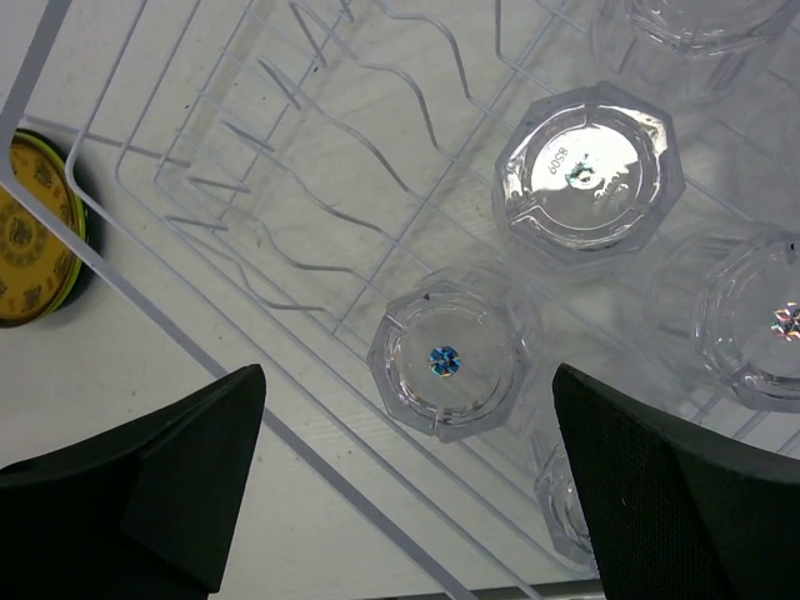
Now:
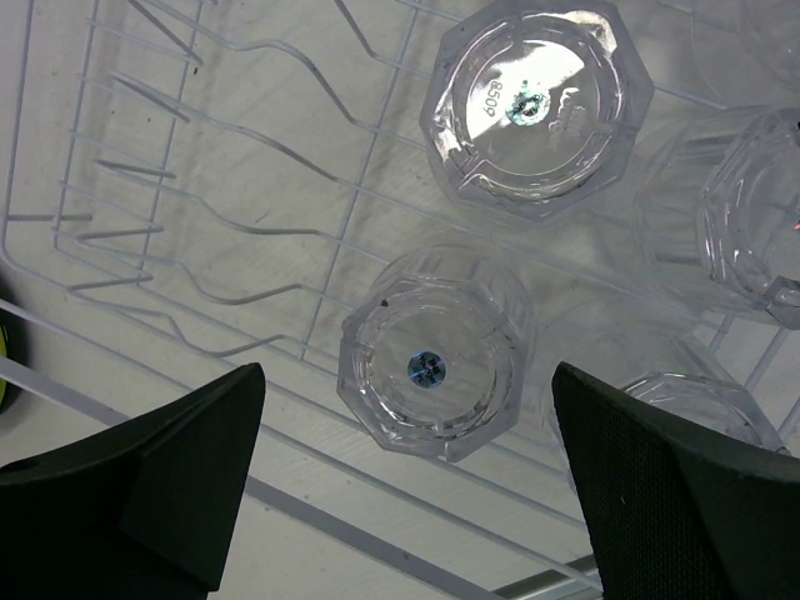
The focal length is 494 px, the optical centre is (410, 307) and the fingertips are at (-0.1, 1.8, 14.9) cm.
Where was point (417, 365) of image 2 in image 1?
[437, 355]
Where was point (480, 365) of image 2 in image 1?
[488, 370]
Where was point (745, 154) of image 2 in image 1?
[745, 257]
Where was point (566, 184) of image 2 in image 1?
[598, 242]
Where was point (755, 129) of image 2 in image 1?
[758, 240]
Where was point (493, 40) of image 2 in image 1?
[570, 116]
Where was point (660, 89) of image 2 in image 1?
[703, 191]
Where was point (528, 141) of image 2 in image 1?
[575, 201]
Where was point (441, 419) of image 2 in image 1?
[444, 405]
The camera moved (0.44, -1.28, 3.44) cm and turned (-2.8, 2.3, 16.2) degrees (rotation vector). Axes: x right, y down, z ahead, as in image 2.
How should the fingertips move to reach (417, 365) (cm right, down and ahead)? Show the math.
Same point in image 1: (437, 355)
Lens distortion: small
Without the rotation = (437, 355) rotated by (2.8, -2.3, -16.2) degrees = (426, 324)
Disparity in y = 324 − 365 = -41 px
Pixels from centre = 324 − 307 = 17 px
Depth = (focal length × move down − pixels from centre × move ahead) / disparity = (494 × (-1.28) − 17 × 3.44) / (-41) = (-632.32 − 58.48) / (-41) = -690.8 / (-41) = 16.8 cm
Right of the camera = (x − centre x) × depth / focal length = (417 − 410) × 16.8 / 494 = 0.2 cm
Down from the camera = (y − centre y) × depth / focal length = (365 − 307) × 16.8 / 494 = 2.0 cm
From the fingertips = (right, down, depth) − fingertips = (0.2, 2.0, 16.8) − (-0.1, 1.8, 14.9) = (0.3, 0.2, 1.9) cm
Between the fingers? maybe
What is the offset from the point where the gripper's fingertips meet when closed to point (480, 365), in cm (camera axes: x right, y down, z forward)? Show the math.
Same point in image 1: (488, 370)
Lens distortion: small
Without the rotation = (488, 370) rotated by (2.8, -2.3, -16.2) degrees = (479, 324)
Disparity in y = 324 − 365 = -41 px
Pixels from centre = 324 − 307 = 17 px
Depth = (focal length × move down − pixels from centre × move ahead) / disparity = (494 × (-1.28) − 17 × 3.44) / (-41) = (-632.32 − 58.48) / (-41) = -690.8 / (-41) = 16.8 cm
Right of the camera = (x − centre x) × depth / focal length = (480 − 410) × 16.8 / 494 = 2.4 cm
Down from the camera = (y − centre y) × depth / focal length = (365 − 307) × 16.8 / 494 = 2.0 cm
From the fingertips = (right, down, depth) − fingertips = (2.4, 2.0, 16.8) − (-0.1, 1.8, 14.9) = (2.5, 0.2, 1.9) cm
Between the fingers? maybe
